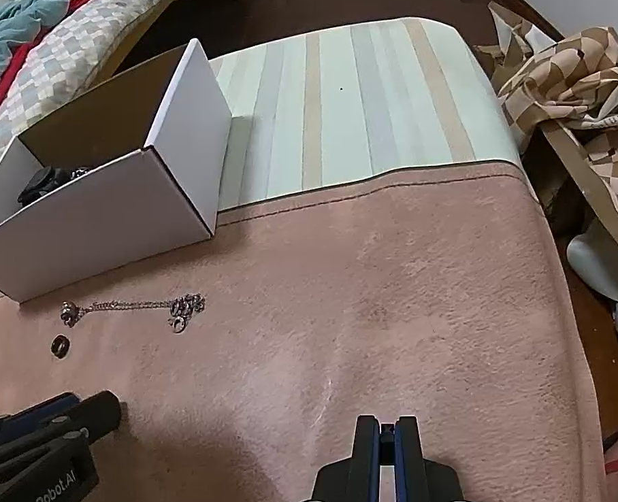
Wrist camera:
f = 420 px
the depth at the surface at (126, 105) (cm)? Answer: It's about 27.6 cm away.
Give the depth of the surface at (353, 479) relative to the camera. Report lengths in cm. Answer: It's about 7.7 cm away.
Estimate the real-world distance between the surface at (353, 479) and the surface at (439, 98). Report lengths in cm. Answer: Estimated: 23.6 cm.
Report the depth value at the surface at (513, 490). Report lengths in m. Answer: 0.118 m, roughly.
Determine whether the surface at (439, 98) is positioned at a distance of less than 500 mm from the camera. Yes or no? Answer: yes
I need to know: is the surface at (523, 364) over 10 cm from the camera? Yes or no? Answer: yes
